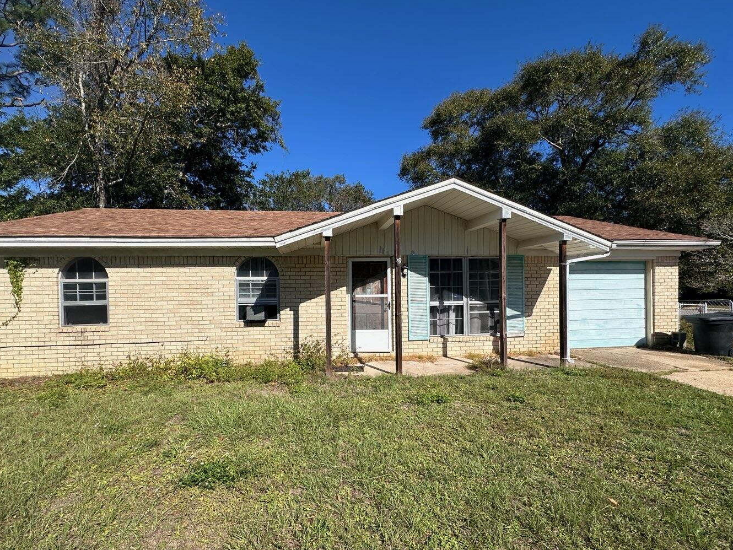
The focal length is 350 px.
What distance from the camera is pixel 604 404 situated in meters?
4.93

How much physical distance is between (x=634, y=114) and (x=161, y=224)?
2282 cm

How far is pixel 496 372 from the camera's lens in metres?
6.53

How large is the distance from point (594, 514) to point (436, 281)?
6.08 metres

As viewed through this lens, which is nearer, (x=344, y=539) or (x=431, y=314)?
(x=344, y=539)

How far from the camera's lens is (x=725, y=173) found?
17.2 metres

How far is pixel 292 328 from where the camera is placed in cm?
747

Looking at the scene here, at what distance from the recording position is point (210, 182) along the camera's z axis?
18799mm

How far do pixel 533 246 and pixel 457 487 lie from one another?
257 inches

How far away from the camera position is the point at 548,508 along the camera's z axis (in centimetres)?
262

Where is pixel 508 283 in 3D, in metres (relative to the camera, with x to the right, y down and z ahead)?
(3.46, 0.25, 8.58)

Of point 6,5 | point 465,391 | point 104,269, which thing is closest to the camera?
point 465,391

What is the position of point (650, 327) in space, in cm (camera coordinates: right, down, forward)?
(746, 142, 932)

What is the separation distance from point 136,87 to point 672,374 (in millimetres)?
17109

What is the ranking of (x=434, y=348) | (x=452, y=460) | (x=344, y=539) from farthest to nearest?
1. (x=434, y=348)
2. (x=452, y=460)
3. (x=344, y=539)

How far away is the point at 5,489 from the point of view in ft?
9.07

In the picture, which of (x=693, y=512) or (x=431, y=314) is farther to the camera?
(x=431, y=314)

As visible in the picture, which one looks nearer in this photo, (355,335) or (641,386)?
(641,386)

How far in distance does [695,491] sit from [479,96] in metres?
24.3

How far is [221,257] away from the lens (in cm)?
725

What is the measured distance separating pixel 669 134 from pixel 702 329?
16024 millimetres

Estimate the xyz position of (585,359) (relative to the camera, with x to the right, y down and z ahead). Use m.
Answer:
(4.97, 1.95, 7.94)

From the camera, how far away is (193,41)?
526 inches
